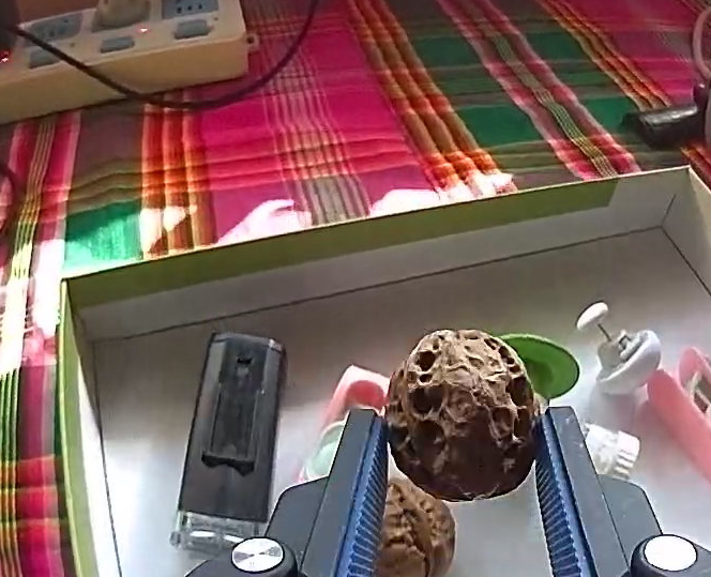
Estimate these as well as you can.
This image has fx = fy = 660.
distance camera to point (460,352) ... 11.6 centimeters
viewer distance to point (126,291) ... 20.7 centimeters
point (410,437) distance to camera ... 11.3 centimeters
